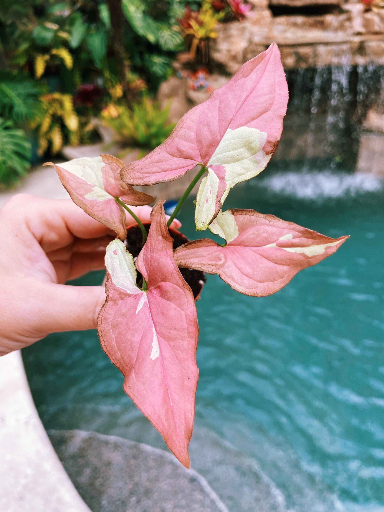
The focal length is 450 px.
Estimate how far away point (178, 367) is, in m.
0.17
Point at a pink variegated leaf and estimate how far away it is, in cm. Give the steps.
Position in the image: (152, 334)
Edges: (154, 205), (185, 465)
Span in the image = sqrt((185 - 154)^2 + (465 - 205)^2) = 262 px
True span ≈ 10.5 cm
Distance from the camera = focal length * true span / span in the image = 450 * 10.5 / 262 = 18.0 cm
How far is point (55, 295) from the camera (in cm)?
26.3
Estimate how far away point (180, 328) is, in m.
0.18
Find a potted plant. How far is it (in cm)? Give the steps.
Position in the image: (160, 283)
Edges: (138, 406), (273, 43)
Span in the image = sqrt((273 - 138)^2 + (406 - 43)^2) = 387 px
True span ≈ 16.8 cm
Distance from the camera = focal length * true span / span in the image = 450 * 16.8 / 387 = 19.5 cm
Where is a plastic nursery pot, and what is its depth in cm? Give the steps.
Position in the image: (179, 241)
Edges: (127, 230), (203, 284)
Span in the image = sqrt((203 - 127)^2 + (284 - 230)^2) = 93 px
True span ≈ 5.7 cm
Distance from the camera = focal length * true span / span in the image = 450 * 5.7 / 93 = 27.6 cm
